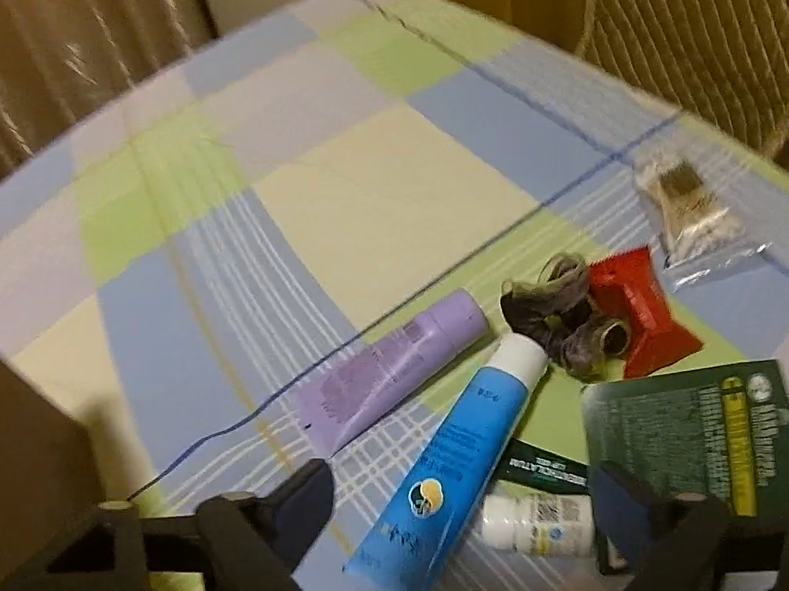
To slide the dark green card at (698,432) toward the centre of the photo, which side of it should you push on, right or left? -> right
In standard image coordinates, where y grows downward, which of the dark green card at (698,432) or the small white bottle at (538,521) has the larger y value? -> the small white bottle
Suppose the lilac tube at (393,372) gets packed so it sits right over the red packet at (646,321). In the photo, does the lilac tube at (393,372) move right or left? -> right
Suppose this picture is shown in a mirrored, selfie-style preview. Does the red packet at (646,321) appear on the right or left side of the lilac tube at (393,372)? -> left
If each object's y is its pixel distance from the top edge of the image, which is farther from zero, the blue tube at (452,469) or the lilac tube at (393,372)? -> the blue tube
